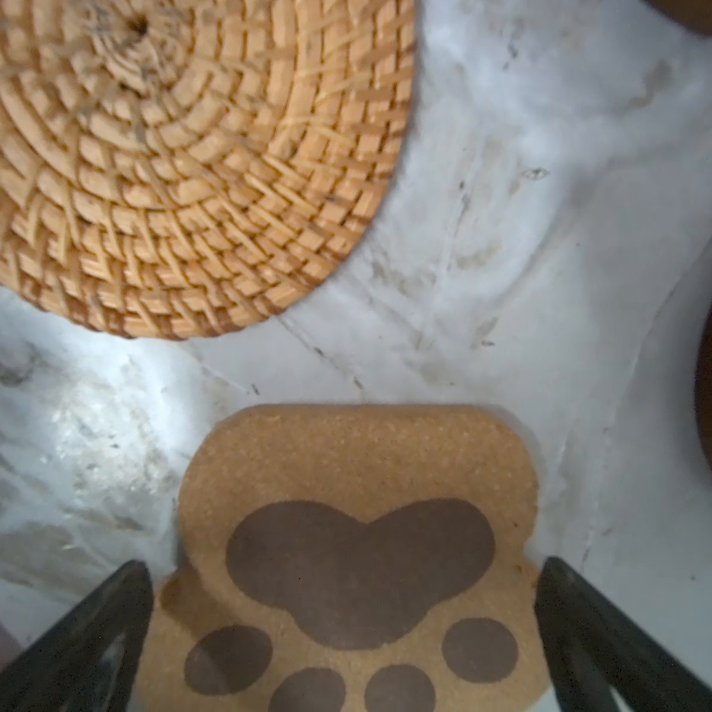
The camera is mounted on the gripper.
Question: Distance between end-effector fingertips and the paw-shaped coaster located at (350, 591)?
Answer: Approximately 1.1 centimetres

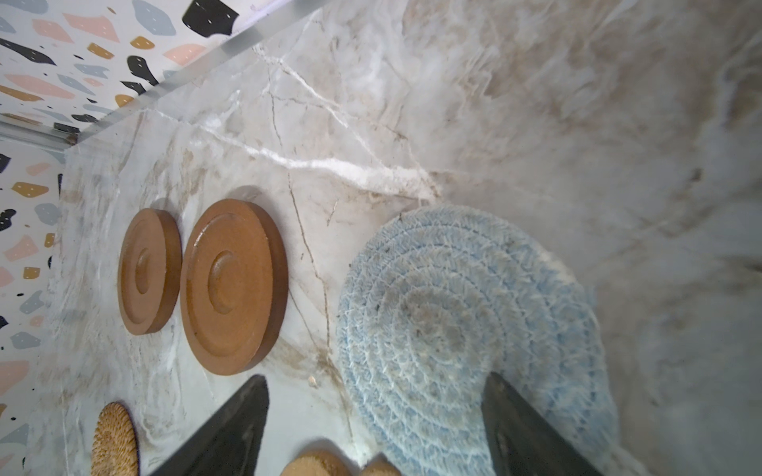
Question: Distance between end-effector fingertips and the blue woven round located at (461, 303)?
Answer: Approximately 4.3 centimetres

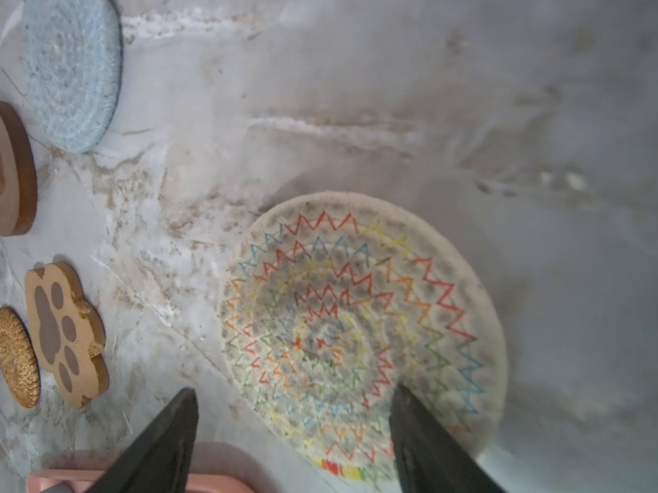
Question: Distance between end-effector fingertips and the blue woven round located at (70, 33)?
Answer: Approximately 21.8 centimetres

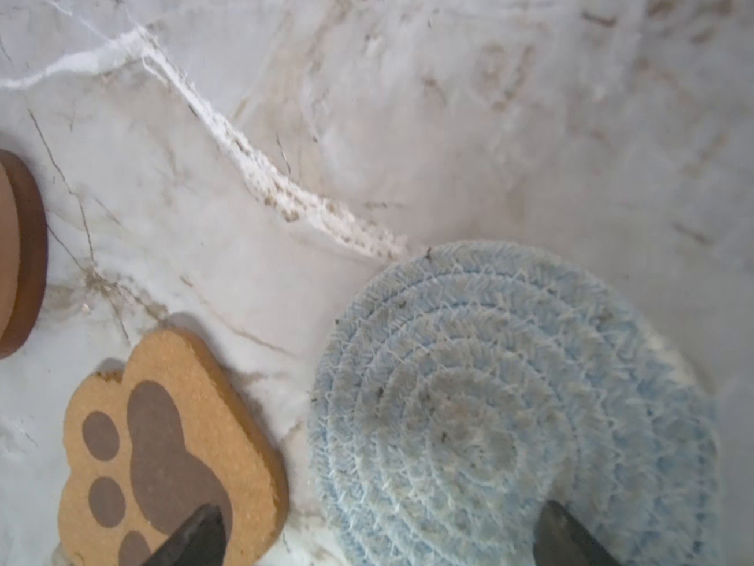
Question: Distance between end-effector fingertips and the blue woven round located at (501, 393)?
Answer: Approximately 4.3 centimetres

